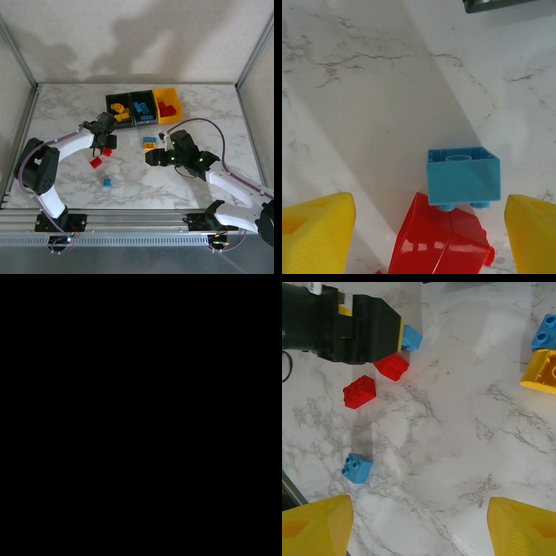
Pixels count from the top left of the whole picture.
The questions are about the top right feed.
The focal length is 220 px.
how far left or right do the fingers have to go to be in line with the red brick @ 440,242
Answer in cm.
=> Right 0.5 centimeters
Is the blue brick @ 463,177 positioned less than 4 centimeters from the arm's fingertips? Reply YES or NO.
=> YES
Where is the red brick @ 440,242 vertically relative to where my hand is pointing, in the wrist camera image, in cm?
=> Down 1.7 centimeters
